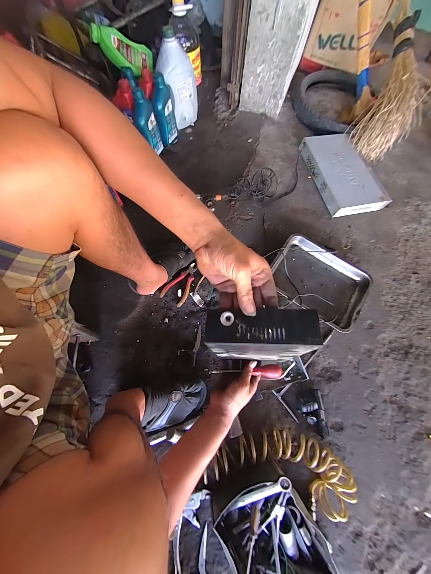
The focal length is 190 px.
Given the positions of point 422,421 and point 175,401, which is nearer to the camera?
point 175,401

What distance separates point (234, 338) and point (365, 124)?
1.168m

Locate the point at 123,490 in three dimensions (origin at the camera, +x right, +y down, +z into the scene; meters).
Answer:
(-0.076, 0.169, 0.157)

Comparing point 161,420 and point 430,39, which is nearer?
point 161,420

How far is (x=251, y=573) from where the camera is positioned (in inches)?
16.89

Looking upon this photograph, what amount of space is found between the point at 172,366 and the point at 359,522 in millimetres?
662

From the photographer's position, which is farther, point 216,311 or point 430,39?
point 430,39

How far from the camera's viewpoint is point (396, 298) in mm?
737

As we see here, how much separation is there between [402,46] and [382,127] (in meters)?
0.304

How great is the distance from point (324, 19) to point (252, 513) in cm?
207.3

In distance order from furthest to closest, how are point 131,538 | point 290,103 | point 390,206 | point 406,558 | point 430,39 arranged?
point 430,39 → point 290,103 → point 390,206 → point 406,558 → point 131,538

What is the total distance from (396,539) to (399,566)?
0.051 metres

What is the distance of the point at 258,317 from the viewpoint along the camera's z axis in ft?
0.905

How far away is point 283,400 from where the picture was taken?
606 mm

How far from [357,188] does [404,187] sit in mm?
311

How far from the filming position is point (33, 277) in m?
0.257

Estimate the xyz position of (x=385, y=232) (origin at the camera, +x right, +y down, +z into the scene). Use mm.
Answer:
(742, -240, 830)

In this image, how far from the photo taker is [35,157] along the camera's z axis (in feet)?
0.599

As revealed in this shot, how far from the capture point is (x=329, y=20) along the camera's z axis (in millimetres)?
985

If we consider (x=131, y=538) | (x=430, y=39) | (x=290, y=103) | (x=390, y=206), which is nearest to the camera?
(x=131, y=538)

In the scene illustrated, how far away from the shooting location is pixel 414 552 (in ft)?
1.663

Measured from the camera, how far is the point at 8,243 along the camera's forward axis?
21.4 cm

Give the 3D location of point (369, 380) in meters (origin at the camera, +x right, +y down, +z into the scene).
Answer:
(0.518, 0.313, 0.639)
